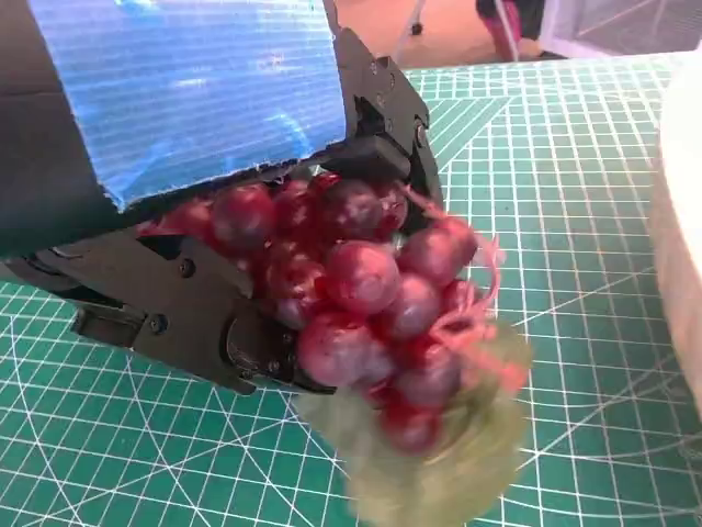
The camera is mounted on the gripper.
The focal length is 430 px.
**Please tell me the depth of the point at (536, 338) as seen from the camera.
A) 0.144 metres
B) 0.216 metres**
A)

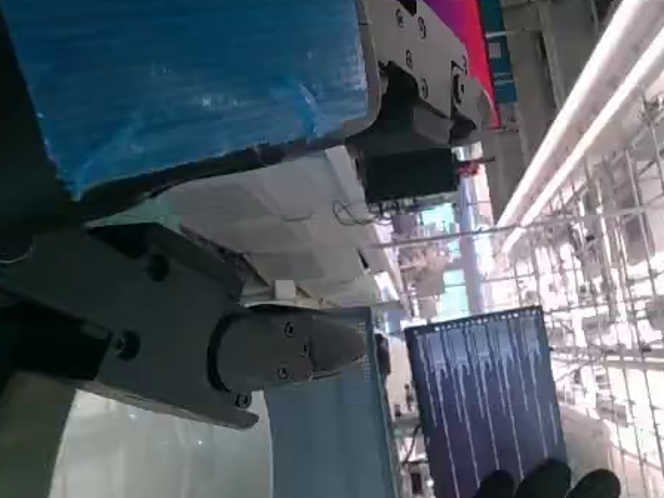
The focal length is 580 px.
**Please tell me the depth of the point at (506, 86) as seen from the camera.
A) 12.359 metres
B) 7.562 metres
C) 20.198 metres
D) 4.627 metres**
D)

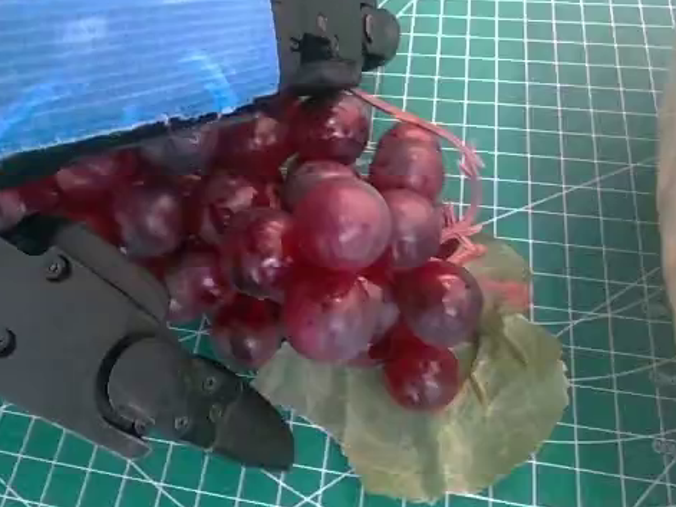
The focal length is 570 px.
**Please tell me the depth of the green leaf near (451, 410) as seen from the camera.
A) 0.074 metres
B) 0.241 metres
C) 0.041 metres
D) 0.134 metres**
D)

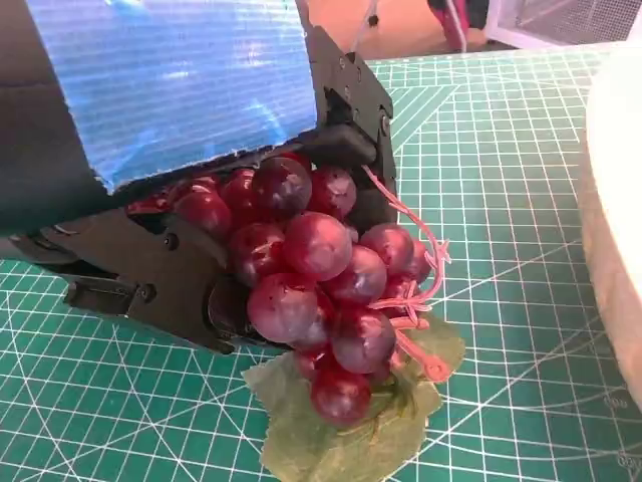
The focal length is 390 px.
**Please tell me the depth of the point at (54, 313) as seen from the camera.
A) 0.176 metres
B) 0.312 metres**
A)

